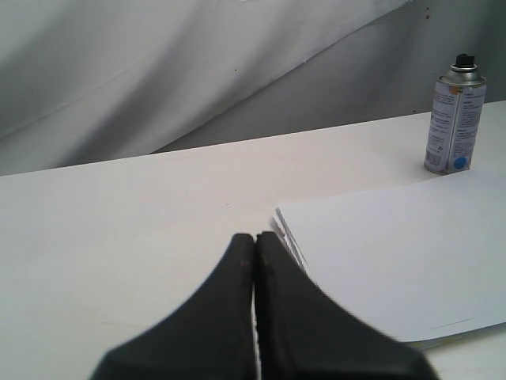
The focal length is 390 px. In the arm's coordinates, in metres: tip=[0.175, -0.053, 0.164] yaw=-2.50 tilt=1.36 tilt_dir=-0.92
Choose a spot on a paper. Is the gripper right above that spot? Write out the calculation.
Paper: pixel (396, 253)
Going straight down, the gripper lands: below the image
Gap right in the image ≈ 0.142 m
Gap up in the image ≈ 0.220 m
Image right, in the arm's axes = (cos(yaw), sin(yaw)) = (cos(-2.50), sin(-2.50)) = (-0.801, -0.598)
Image up, in the arm's axes = (-sin(yaw), cos(yaw)) = (0.598, -0.801)
Move = gap right * image right + gap up * image up = 0.142 * (-0.801, -0.598) + 0.220 * (0.598, -0.801) = (0.018, -0.261) m
New position = tip + move = (0.175, -0.053) + (0.018, -0.261) = (0.193, -0.314) m
Distance to move = sqrt(0.018^2 + (-0.261)^2) = 0.262 m
Lined up (within 0.02 m)? 0.262 >= 0.02, so no
